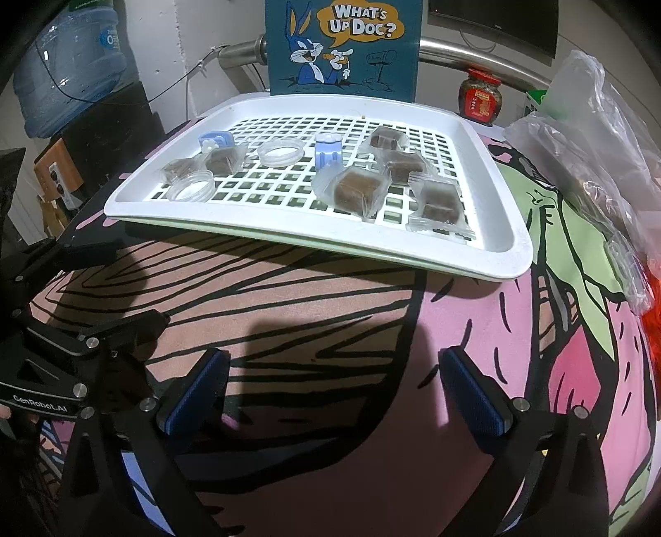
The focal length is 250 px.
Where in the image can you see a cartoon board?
(342, 45)

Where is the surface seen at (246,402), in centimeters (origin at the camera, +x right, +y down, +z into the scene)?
(-3.9, 5.7, 10.1)

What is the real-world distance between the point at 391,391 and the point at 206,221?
0.12 m

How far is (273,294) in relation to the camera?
0.14 metres

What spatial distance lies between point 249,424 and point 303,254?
0.10 m

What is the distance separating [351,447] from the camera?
0.09m

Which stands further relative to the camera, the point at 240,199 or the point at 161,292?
the point at 240,199

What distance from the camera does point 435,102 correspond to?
0.41 meters

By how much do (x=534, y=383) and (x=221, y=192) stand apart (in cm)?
24.7

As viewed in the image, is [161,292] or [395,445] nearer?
[395,445]

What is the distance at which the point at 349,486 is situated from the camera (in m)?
0.08

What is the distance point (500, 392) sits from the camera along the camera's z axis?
6.6 centimetres

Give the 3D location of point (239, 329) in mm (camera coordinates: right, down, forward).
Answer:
(-48, 27, 123)

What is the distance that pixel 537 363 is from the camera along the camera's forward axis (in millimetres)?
103

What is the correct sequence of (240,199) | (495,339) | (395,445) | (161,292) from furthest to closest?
(240,199) > (161,292) > (495,339) > (395,445)

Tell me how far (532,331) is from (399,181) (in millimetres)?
135

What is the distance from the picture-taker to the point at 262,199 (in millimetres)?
167

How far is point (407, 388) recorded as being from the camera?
0.342 feet

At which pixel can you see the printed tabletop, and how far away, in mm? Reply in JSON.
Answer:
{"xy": [330, 330], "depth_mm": 123}
